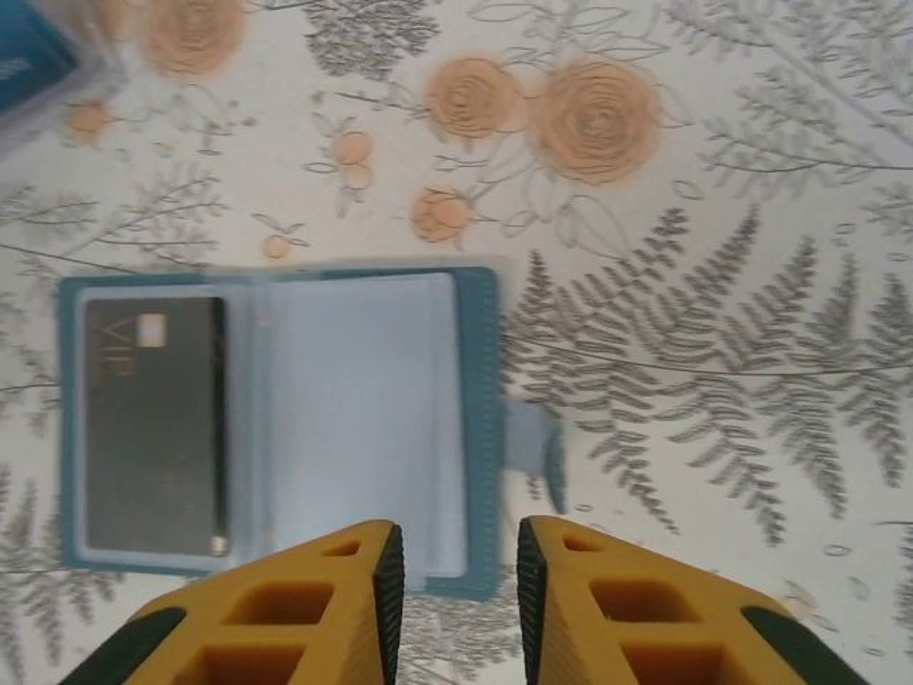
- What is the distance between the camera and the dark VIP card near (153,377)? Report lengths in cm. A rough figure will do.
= 19
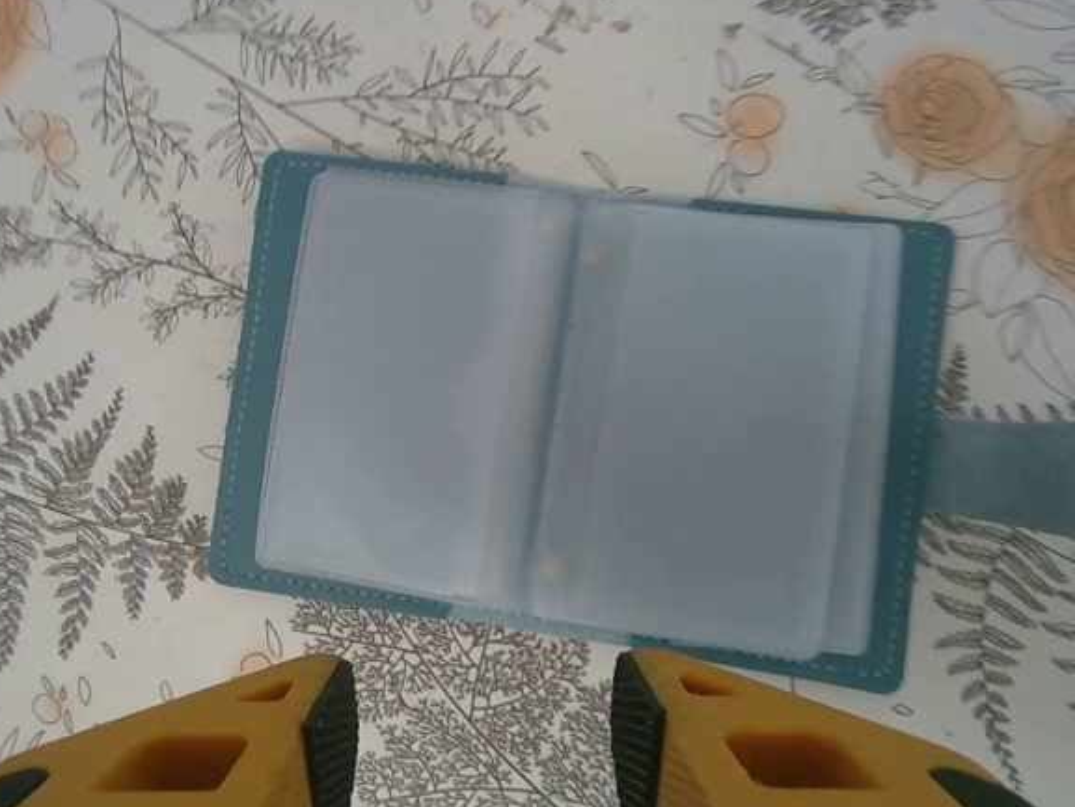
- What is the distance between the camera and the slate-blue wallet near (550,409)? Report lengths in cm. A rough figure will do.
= 17
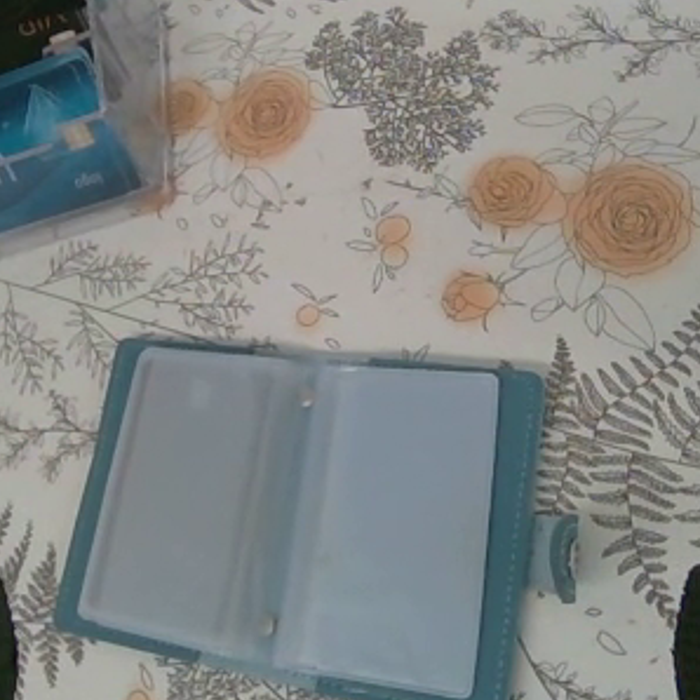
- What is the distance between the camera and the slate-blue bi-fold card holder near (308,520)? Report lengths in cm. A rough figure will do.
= 29
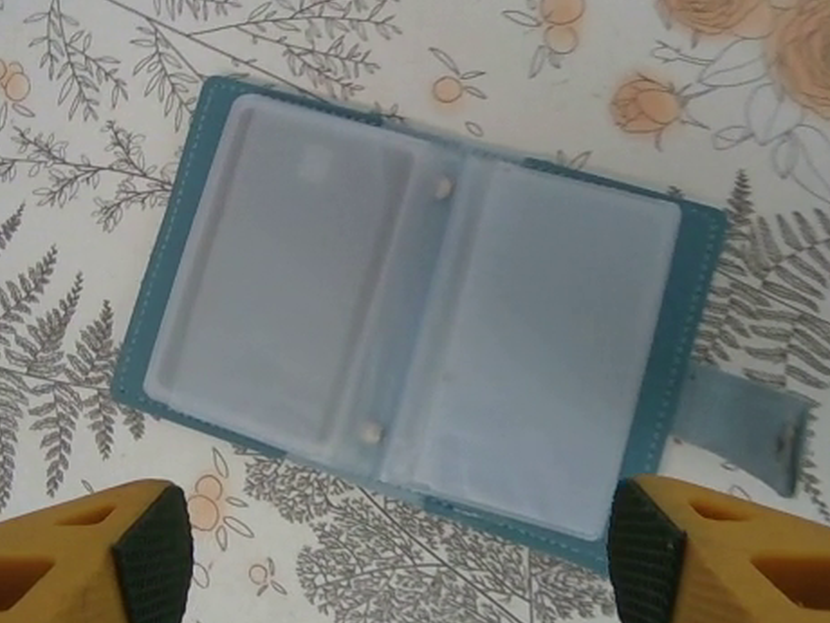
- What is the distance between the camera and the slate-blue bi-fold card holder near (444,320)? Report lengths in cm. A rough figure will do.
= 20
